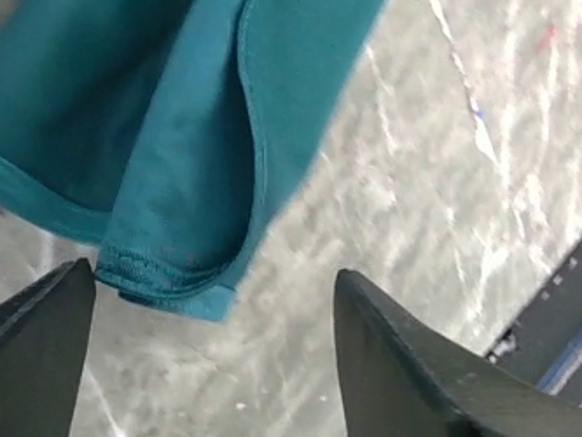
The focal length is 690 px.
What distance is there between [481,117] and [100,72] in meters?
0.17

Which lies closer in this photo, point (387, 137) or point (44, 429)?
point (44, 429)

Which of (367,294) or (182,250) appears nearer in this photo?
(367,294)

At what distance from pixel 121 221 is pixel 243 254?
3.1 centimetres

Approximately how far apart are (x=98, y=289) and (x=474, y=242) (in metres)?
0.18

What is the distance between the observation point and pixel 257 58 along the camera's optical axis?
0.17m

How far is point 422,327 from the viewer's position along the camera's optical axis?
0.360ft

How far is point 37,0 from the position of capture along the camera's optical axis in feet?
0.51

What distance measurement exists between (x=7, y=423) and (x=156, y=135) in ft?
0.24

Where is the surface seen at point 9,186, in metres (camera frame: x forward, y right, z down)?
(0.161, -0.068, -0.008)

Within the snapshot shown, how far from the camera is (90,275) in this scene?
145mm

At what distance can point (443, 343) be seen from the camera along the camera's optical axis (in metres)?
0.10

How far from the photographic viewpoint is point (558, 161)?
337mm

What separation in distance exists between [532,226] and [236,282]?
22.0 cm

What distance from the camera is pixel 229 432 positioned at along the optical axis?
0.857 ft

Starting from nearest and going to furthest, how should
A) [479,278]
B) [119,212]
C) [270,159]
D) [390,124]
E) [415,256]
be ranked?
[119,212], [270,159], [390,124], [415,256], [479,278]

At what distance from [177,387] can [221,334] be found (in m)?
0.02

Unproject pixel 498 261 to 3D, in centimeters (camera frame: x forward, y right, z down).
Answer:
(33.6, 9.9, 2.0)

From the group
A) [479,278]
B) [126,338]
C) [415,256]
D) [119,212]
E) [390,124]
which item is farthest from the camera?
[479,278]

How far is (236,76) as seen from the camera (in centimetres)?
15.8

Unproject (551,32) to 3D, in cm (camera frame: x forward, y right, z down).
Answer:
(29.6, 11.0, -7.9)

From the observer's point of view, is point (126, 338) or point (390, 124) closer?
point (126, 338)

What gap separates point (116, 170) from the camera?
0.18 metres
